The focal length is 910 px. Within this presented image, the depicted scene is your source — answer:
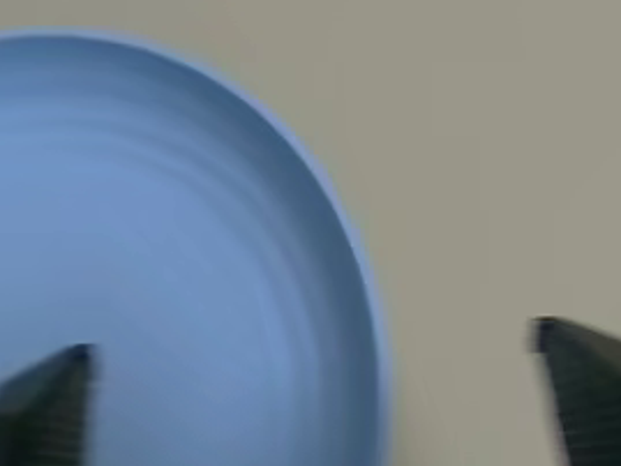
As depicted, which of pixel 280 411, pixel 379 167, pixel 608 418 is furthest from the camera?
pixel 379 167

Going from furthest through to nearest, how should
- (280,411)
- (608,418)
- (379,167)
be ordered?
(379,167)
(280,411)
(608,418)

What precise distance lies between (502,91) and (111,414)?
12.6 centimetres

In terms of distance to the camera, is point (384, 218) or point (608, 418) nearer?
point (608, 418)

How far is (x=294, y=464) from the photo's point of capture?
0.195m

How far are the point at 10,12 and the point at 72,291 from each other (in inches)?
3.81

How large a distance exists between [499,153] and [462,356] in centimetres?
5.3

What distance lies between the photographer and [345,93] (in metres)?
0.243

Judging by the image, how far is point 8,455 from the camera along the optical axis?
0.095 m

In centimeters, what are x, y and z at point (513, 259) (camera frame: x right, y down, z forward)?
(4.8, 0.7, 22.0)

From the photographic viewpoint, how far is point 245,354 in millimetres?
209

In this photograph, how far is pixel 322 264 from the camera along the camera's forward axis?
207 millimetres

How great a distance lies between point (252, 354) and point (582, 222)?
8.4cm

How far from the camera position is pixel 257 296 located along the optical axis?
212mm

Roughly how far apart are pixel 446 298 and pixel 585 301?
31 millimetres

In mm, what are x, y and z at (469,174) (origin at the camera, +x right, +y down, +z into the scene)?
(39, -14, 230)

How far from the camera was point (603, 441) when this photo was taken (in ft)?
0.363

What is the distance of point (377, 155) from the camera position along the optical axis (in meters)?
0.235

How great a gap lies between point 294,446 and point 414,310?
0.046 m

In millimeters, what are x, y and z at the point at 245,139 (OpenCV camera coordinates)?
(-16, -22, 218)

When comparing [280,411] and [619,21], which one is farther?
[619,21]

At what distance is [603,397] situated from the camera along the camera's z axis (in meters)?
0.111
